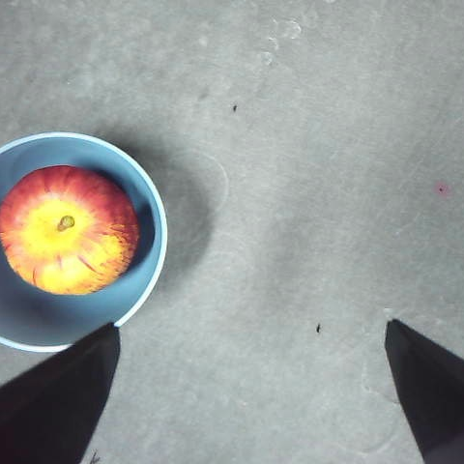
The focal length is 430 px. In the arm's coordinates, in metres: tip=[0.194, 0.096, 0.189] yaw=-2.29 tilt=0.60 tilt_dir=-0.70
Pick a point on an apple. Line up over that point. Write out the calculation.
Apple: at (66, 222)
Going straight down, the gripper lands at: (254, 334)
Gap right in the picture ≈ -0.100 m
Gap up in the picture ≈ 0.056 m
Picture right, in the arm's axes = (cos(yaw), sin(yaw)) = (cos(-2.29), sin(-2.29)) = (-0.659, -0.752)
Picture up, in the arm's axes = (-sin(yaw), cos(yaw)) = (0.752, -0.659)
Move = gap right * picture right + gap up * picture up = -0.100 * (-0.659, -0.752) + 0.056 * (0.752, -0.659) = (0.108, 0.038) m
Goal = tip + move = (0.194, 0.096) + (0.108, 0.038) = (0.302, 0.134) m
Length of the move = sqrt(0.108^2 + 0.038^2) = 0.114 m
Lined up already (within 0.02 m)? 0.114 >= 0.02, so no
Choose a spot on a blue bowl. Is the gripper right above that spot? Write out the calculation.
Blue bowl: at (23, 316)
Going straight down, the gripper lands at: (254, 334)
Gap right in the picture ≈ -0.131 m
Gap up in the picture ≈ 0.009 m
Picture right, in the arm's axes = (cos(yaw), sin(yaw)) = (cos(-2.29), sin(-2.29)) = (-0.659, -0.752)
Picture up, in the arm's axes = (-sin(yaw), cos(yaw)) = (0.752, -0.659)
Move = gap right * picture right + gap up * picture up = -0.131 * (-0.659, -0.752) + 0.009 * (0.752, -0.659) = (0.093, 0.093) m
Goal = tip + move = (0.194, 0.096) + (0.093, 0.093) = (0.287, 0.189) m
Length of the move = sqrt(0.093^2 + 0.093^2) = 0.132 m
Lined up (within 0.02 m)? 0.132 >= 0.02, so no
